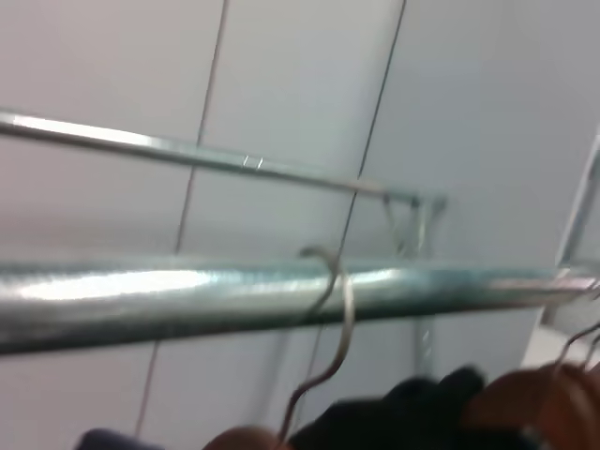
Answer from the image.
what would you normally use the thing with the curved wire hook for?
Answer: hanging up clothes
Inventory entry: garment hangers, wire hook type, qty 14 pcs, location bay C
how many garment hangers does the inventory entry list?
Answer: The entry lists 14 pcs.
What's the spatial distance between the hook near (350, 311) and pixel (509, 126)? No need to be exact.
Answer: around 81 cm
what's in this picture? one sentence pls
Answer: A blurry close-up of metal rails in front of a pale panelled wall, with hangers hooked over the nearer rail.
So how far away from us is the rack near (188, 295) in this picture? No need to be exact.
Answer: around 18 cm
